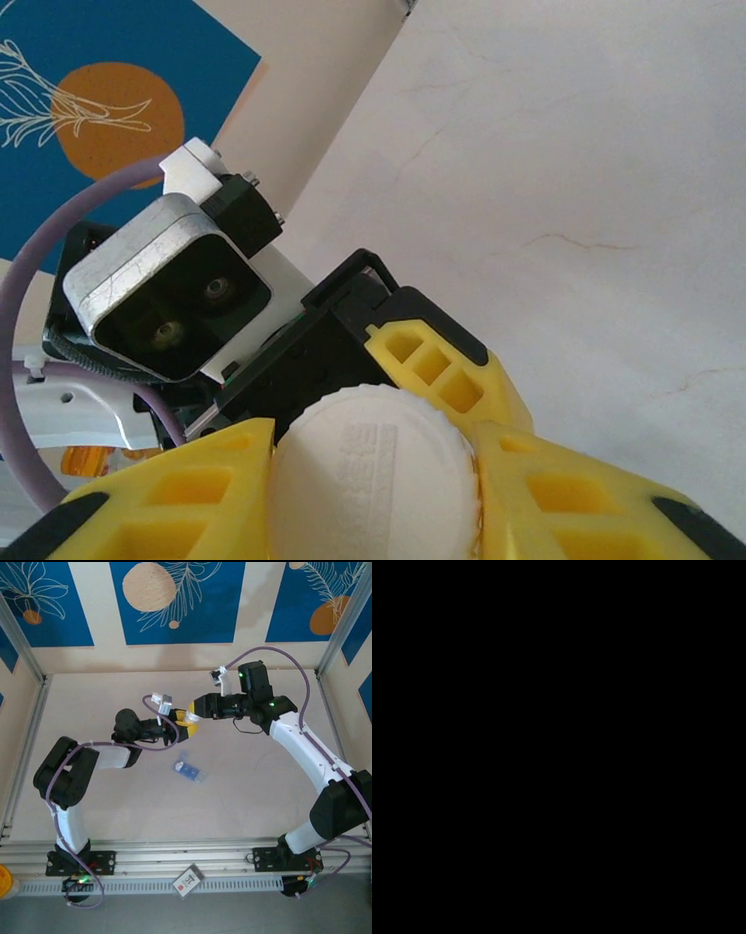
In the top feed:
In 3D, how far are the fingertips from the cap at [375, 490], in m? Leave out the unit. 0.016
